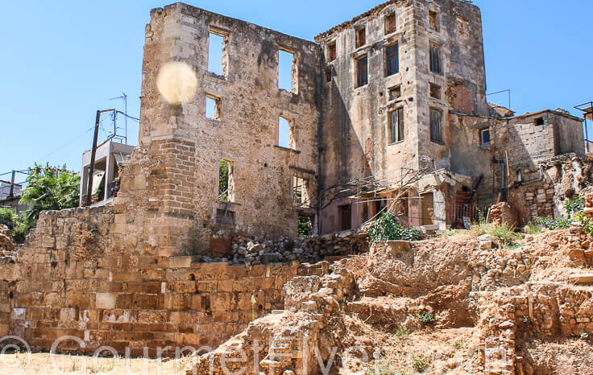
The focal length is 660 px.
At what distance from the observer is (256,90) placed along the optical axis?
20073mm

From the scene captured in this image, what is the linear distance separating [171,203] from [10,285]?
437cm

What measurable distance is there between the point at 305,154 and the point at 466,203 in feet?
17.5

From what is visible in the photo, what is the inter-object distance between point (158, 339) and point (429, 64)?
1296 centimetres

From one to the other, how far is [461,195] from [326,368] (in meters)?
12.2

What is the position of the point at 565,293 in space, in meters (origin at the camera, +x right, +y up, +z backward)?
(3.83, -1.52, -9.66)

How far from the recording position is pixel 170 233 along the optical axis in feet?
53.2

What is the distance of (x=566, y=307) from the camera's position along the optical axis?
956 centimetres

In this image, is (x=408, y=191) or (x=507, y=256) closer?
(x=507, y=256)

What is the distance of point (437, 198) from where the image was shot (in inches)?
779

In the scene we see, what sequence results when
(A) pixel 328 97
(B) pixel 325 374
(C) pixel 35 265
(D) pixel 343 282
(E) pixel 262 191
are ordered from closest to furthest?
(B) pixel 325 374 < (D) pixel 343 282 < (C) pixel 35 265 < (E) pixel 262 191 < (A) pixel 328 97

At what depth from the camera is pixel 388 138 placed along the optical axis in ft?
71.0

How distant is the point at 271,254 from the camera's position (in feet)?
56.9

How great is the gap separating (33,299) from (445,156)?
13427 mm

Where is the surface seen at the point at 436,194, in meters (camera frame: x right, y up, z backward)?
(4.13, -0.20, -19.80)

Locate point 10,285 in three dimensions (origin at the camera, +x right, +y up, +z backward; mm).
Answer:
(-6972, -2384, -15548)

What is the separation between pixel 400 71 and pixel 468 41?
345 cm

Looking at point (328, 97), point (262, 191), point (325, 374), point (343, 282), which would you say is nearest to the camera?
point (325, 374)

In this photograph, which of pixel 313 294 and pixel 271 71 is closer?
pixel 313 294

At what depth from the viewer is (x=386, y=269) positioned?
41.0 ft

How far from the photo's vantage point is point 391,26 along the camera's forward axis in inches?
895

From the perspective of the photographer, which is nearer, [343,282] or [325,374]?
[325,374]

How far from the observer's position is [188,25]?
1863 cm
